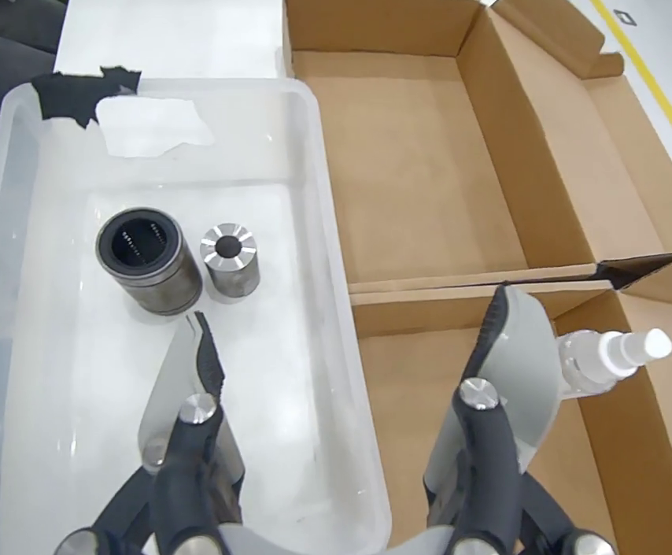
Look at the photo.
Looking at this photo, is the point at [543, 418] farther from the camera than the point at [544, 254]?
no
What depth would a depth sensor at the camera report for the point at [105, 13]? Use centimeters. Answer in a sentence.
Its depth is about 42.1 cm.
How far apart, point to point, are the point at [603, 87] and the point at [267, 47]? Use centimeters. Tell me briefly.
Around 44.1 cm, point to point.
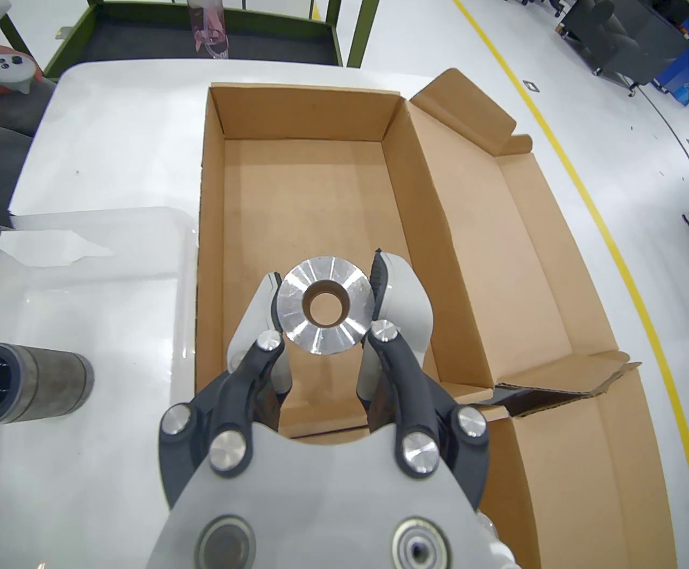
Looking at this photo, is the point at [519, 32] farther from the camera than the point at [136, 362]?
yes
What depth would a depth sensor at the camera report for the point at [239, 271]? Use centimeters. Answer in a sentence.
Its depth is about 25.7 cm.
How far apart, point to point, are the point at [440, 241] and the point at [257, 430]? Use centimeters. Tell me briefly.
Around 22.9 cm, point to point.
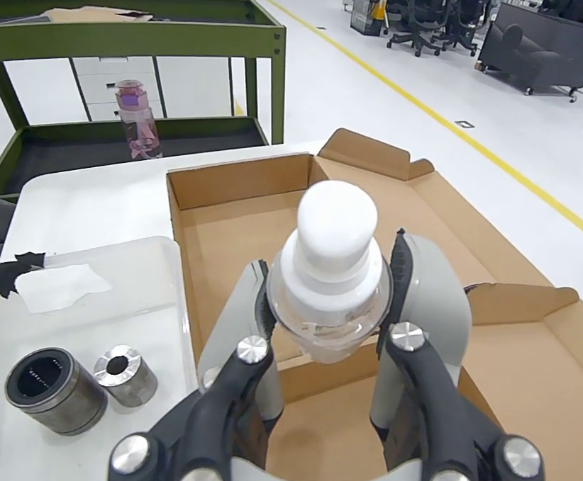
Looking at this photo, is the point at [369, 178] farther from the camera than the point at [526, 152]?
no
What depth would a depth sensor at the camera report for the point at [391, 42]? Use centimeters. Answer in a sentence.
Its depth is about 363.9 cm.
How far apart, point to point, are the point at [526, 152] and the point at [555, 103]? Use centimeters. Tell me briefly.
Around 141.1 cm, point to point.
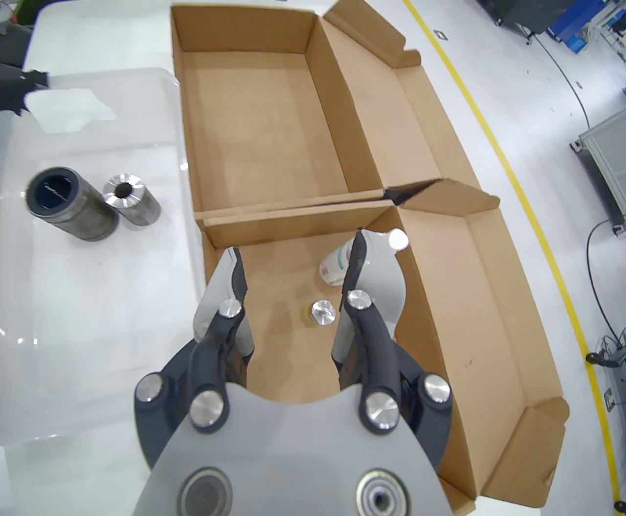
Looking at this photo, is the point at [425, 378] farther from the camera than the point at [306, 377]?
no
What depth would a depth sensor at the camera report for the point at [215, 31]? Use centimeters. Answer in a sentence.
Its depth is about 33.1 cm.
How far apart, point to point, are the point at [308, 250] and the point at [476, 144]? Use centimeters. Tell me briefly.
Around 171.3 cm, point to point.
